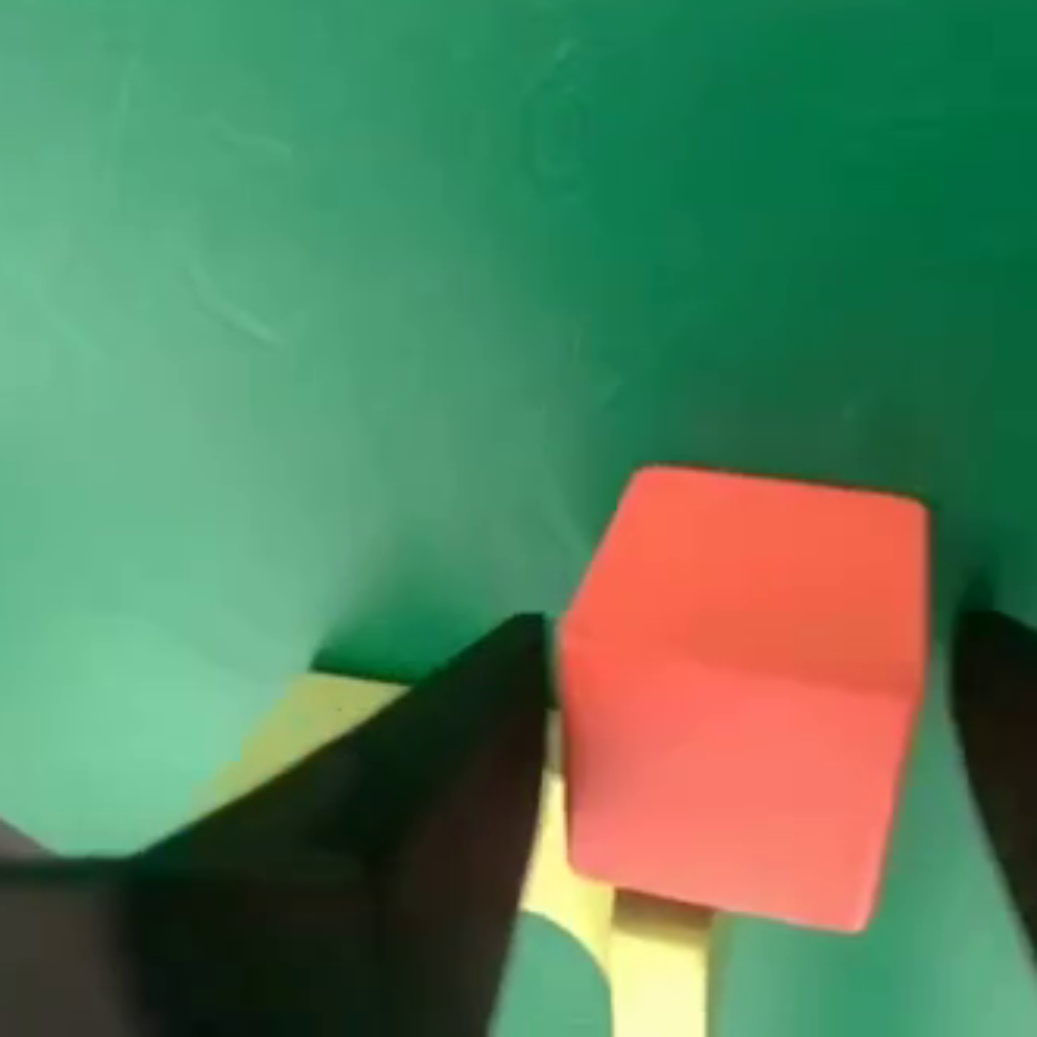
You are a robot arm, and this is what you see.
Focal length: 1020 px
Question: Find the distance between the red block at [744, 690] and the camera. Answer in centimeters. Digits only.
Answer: 8.1

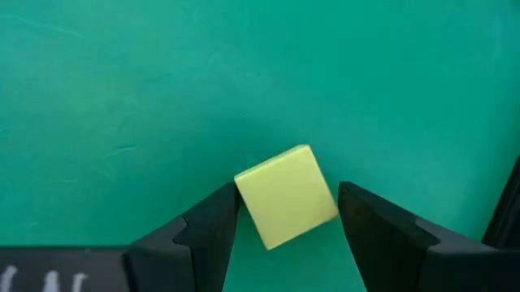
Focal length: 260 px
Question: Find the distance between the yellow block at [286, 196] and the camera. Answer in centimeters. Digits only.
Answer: 9.5

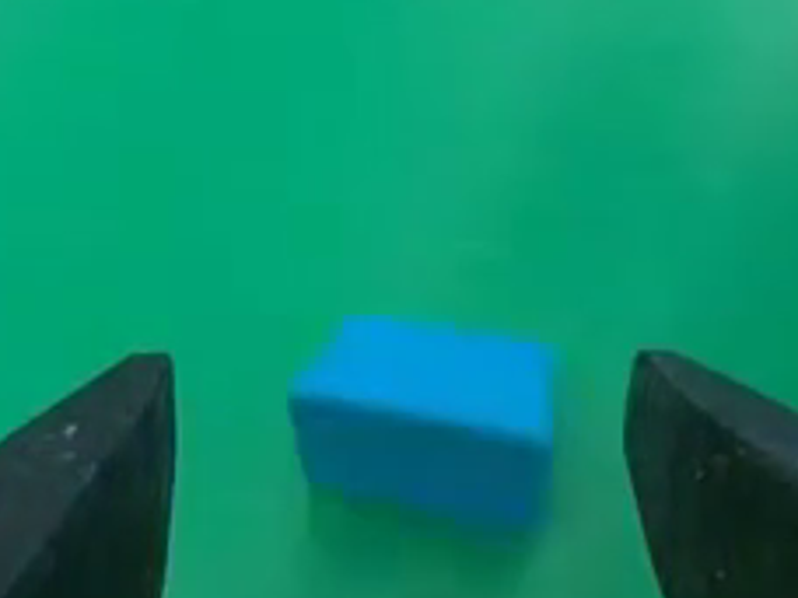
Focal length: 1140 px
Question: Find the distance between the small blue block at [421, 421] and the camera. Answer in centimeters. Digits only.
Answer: 13.2

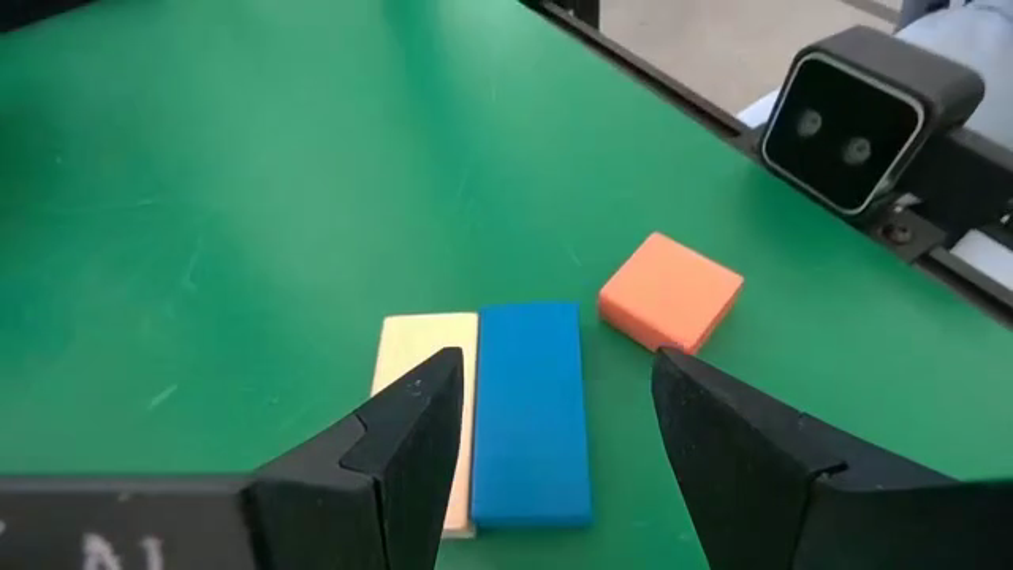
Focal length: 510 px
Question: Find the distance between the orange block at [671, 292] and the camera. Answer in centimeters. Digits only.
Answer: 14.6

